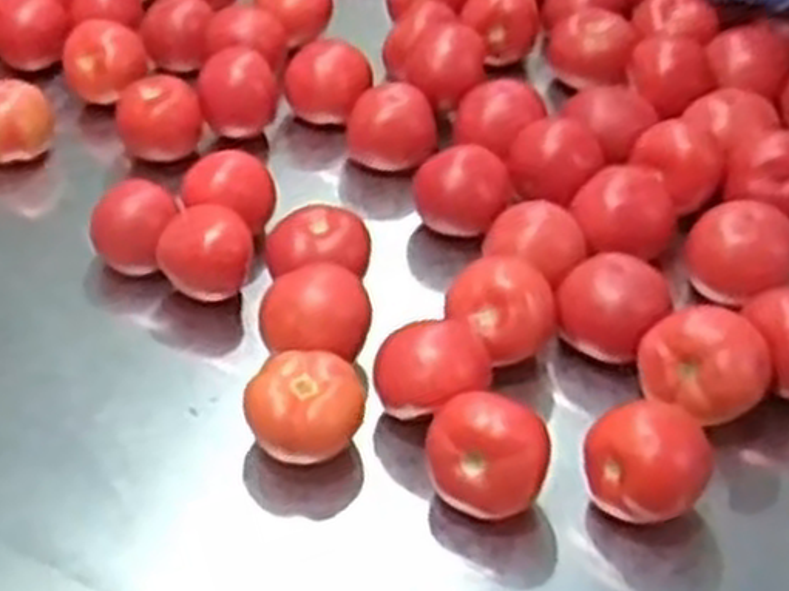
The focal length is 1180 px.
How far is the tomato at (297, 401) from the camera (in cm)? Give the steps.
Edges: (242, 407), (365, 407)
Actual span ≈ 7.4 cm
Span in the image = 365 − 242 = 123 px
Distance = focal length × actual span / span in the image = 1180 × 7.4 / 123 = 71.0 cm
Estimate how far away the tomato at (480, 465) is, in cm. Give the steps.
Edges: (485, 390), (486, 522)
Actual span ≈ 7.5 cm
Span in the image = √((486 − 485)² + (522 − 390)²) = 132 px
Distance = focal length × actual span / span in the image = 1180 × 7.5 / 132 = 67.0 cm
